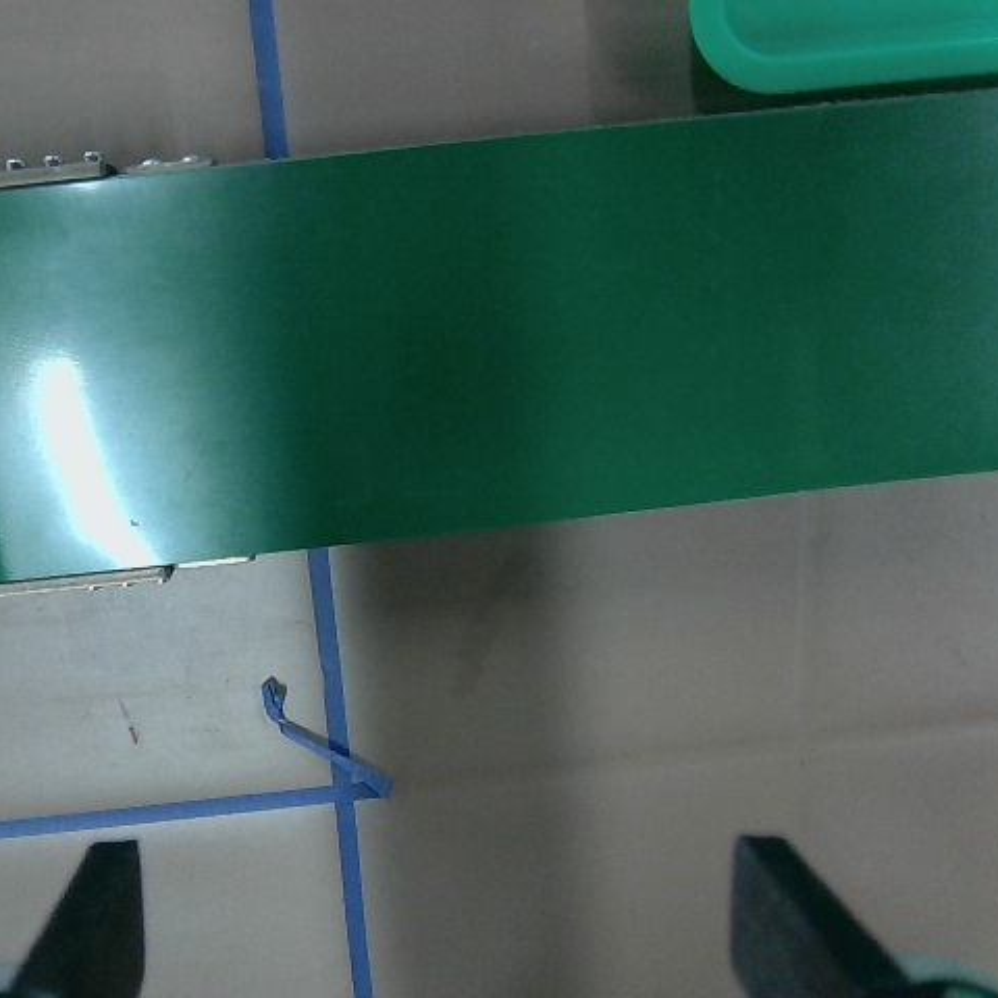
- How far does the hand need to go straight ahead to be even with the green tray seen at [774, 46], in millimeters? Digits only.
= 284
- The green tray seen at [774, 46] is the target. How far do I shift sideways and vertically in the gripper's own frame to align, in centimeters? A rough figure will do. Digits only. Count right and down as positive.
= 17, -23
